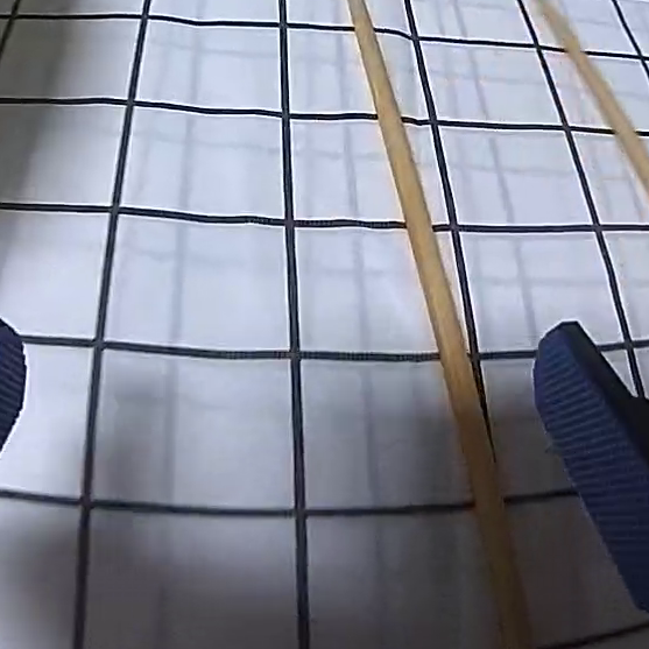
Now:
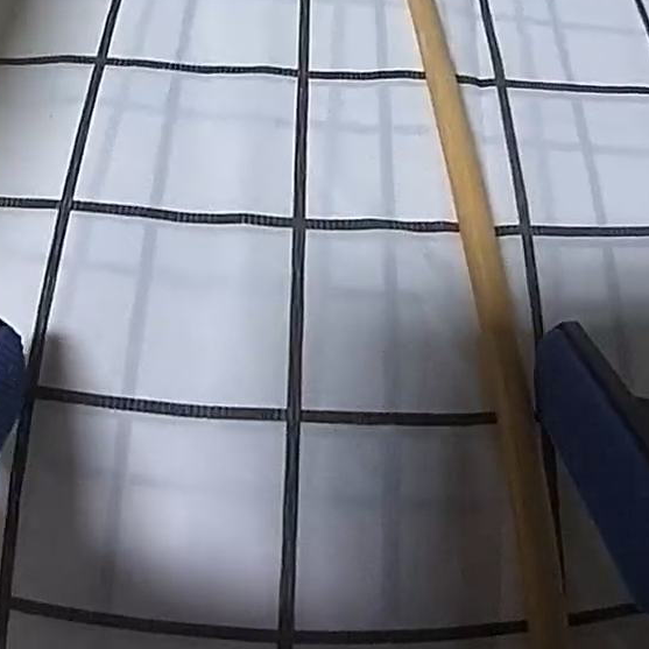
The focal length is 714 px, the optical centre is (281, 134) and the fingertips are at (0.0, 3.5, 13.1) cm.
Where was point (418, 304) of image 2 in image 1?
[378, 278]
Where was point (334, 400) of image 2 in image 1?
[324, 344]
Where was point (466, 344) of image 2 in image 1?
[414, 306]
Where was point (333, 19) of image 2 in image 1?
[306, 73]
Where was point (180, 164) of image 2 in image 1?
[198, 181]
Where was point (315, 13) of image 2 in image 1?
[292, 69]
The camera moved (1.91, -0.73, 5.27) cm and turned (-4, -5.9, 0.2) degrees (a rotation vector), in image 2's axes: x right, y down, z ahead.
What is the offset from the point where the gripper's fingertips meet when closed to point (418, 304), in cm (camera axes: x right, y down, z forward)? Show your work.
Same point in image 1: (378, 278)
Lens distortion: small
Corrected for the turn = (378, 278) rotated by (4, 5.9, -0.2) degrees = (453, 229)
Parallax in y = 229 − 304 = -75 px
Pixels from centre = 229 − 134 = 95 px
Depth = (focal length × move down − pixels from centre × move ahead) / parallax = (714 × (-0.73) − 95 × 5.27) / (-75) = (-521.22 − 500.65) / (-75) = -1021.87 / (-75) = 13.6 cm
Right of the camera ≈ 2.7 cm
Down from the camera ≈ 3.4 cm
Offset = (right, down, depth) − fingertips = (2.7, 3.4, 13.6) − (0.0, 3.5, 13.1) = (2.7, -0.1, 0.5) cm
Between the fingers? maybe
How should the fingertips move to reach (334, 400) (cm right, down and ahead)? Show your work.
Same point in image 1: (324, 344)
Lens distortion: noticeable, but triangulation still works here
Corrected for the turn = (324, 344) rotated by (4, 5.9, -0.2) degrees = (398, 293)
Parallax in y = 293 − 400 = -107 px
Pixels from centre = 293 − 134 = 159 px
Depth = (focal length × move down − pixels from centre × move ahead) / parallax = (714 × (-0.73) − 159 × 5.27) / (-107) = (-521.22 − 837.93) / (-107) = -1359.15 / (-107) = 12.7 cm
Right of the camera ≈ 1.0 cm
Down from the camera ≈ 5.0 cm
Offset = (right, down, depth) − fingertips = (1.0, 5.0, 12.7) − (0.0, 3.5, 13.1) = (1.0, 1.5, -0.4) cm
Between the fingers? maybe
